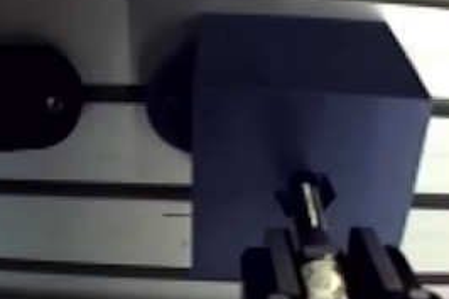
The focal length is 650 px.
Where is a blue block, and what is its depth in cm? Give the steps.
Position in the image: (254, 146)
Opposite edges: (188, 153), (433, 102)
Apparent size = sqrt((433 - 188)**2 + (153 - 102)**2) = 250 px
Actual size ~ 7.9 cm
Depth = focal length * actual size / apparent size = 650 * 7.9 / 250 = 20.5 cm
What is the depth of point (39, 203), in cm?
30.6
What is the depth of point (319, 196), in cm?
19.9
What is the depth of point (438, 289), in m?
0.331
